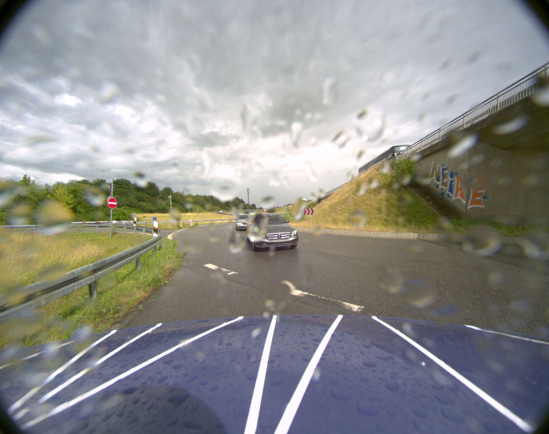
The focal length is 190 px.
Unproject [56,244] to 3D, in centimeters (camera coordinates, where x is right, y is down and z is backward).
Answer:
(-1326, 152, -1166)

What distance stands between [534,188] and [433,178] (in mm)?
5110

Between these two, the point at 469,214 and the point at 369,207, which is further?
the point at 369,207

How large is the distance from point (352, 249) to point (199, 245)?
295 inches

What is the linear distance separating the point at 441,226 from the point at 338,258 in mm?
9342

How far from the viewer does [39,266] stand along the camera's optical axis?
23.2 ft

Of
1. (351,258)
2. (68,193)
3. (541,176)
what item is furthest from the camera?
(68,193)

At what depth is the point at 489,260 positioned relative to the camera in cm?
580

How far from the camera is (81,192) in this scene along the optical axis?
34840 mm

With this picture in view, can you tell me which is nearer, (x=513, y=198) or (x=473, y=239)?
(x=473, y=239)

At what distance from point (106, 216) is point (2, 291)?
3947 cm

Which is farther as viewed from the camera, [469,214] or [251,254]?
[469,214]

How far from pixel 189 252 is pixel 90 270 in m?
3.25

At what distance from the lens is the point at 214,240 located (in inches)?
464

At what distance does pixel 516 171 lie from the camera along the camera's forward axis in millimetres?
12058

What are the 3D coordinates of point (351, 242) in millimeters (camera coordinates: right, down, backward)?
(3741, 1122, -9466)

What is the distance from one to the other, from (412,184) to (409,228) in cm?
623

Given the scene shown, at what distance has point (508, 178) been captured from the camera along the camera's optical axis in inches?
478

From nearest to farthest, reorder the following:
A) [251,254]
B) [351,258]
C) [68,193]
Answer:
[351,258]
[251,254]
[68,193]

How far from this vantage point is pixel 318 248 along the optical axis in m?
8.30

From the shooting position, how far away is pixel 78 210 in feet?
110

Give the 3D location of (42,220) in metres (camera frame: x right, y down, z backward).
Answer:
(-36.11, 0.16, -29.80)

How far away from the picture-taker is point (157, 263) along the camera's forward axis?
246 inches
